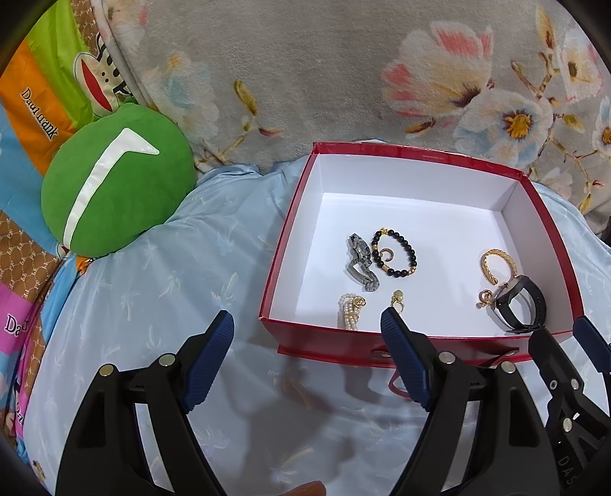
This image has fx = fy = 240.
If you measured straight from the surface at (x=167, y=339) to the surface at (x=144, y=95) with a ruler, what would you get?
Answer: 46.6 centimetres.
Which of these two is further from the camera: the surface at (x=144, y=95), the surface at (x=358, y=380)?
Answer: The surface at (x=144, y=95).
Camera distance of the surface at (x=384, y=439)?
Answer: 14.8 centimetres.
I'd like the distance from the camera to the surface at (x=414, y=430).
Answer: 14.8 centimetres.
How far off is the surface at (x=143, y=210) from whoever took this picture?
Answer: 36.5 centimetres.
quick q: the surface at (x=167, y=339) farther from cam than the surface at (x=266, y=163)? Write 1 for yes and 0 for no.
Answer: 0
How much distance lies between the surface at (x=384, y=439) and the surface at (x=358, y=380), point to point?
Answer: 6.6 centimetres.
